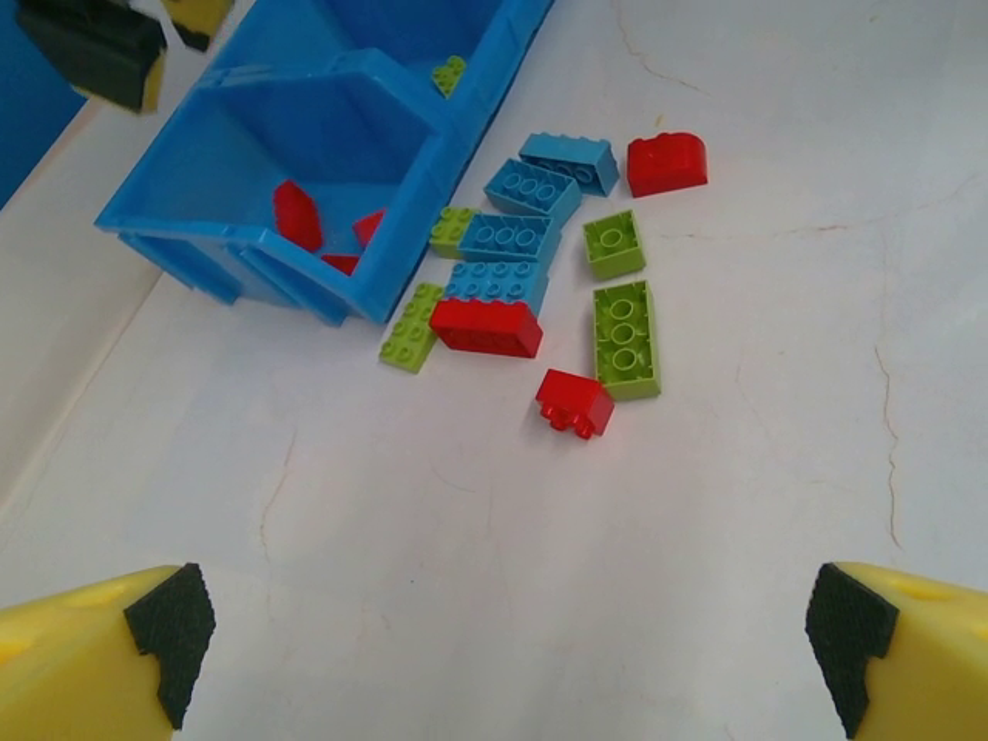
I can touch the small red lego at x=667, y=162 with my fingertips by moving 103 mm to the right, 25 mm up and 326 mm forward.
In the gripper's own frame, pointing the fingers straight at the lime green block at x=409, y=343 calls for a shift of 61 mm to the left and 90 mm down.
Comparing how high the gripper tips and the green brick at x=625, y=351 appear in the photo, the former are lower.
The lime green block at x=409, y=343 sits 327 mm from the gripper's fingertips.
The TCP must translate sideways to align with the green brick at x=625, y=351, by 67 mm to the right.
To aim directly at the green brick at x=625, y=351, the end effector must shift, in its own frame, down.
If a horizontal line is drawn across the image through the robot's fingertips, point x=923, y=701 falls below it.
